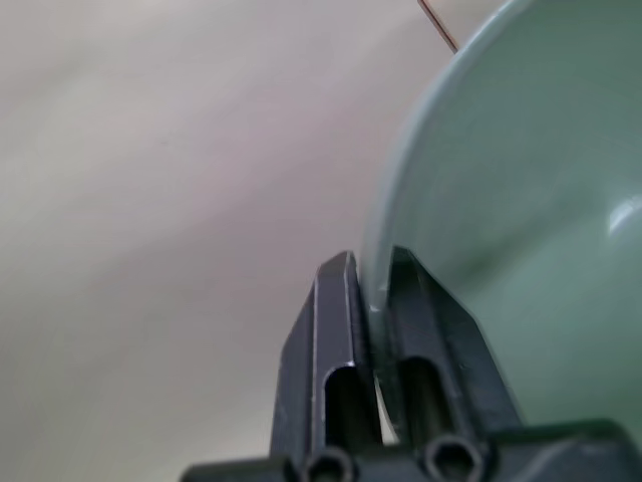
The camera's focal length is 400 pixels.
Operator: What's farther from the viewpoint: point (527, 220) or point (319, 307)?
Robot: point (527, 220)
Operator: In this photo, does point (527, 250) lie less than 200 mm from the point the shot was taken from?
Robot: Yes.
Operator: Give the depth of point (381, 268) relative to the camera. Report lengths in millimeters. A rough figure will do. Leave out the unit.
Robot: 76
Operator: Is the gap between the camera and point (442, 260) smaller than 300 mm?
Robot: Yes.
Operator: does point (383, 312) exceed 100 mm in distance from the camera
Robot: No.
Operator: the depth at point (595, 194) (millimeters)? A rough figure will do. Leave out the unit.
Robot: 122
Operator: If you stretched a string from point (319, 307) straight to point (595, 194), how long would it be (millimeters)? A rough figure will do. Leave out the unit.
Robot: 103
